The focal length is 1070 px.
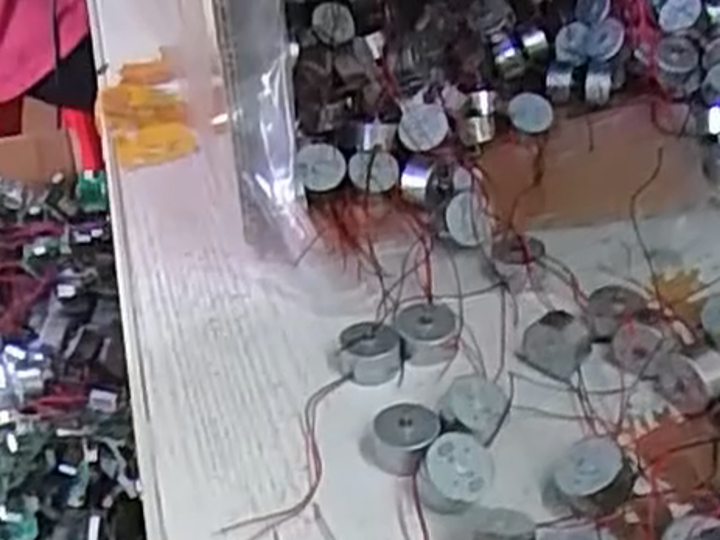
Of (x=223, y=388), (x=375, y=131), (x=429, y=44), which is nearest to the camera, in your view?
(x=223, y=388)

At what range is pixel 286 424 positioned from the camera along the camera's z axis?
0.397 meters

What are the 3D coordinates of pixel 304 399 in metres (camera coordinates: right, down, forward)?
(-0.021, 0.049, 0.406)

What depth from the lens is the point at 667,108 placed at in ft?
1.901

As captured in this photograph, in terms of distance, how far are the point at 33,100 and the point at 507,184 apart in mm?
1005

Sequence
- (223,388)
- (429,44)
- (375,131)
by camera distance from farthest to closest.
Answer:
(429,44)
(375,131)
(223,388)

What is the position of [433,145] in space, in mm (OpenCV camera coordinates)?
(34, -57, 495)

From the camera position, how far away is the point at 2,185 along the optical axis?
792 millimetres

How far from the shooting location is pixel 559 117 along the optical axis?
0.561 m

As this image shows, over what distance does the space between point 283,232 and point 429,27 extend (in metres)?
0.172

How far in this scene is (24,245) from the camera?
2.450 feet

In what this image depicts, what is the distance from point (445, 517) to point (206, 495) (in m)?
0.082

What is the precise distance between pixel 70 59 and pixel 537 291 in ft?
3.116

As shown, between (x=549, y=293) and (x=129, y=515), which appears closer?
(x=549, y=293)

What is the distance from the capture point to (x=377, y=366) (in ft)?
1.354

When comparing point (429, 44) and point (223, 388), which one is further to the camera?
point (429, 44)

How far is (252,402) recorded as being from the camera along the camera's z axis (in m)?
0.408

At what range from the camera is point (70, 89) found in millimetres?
1332

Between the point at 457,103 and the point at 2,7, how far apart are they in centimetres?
93.4

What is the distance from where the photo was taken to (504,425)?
1.231 feet

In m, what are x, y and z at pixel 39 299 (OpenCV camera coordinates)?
(-0.209, 0.019, 0.712)

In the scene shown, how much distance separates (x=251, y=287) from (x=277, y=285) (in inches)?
0.48
